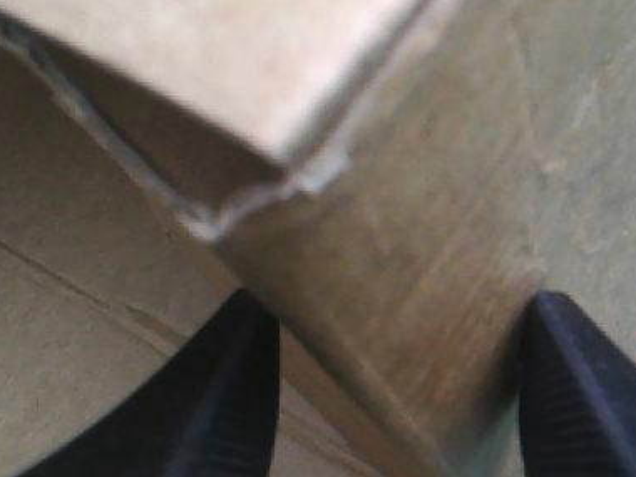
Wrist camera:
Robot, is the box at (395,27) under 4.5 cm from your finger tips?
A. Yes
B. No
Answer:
B. No
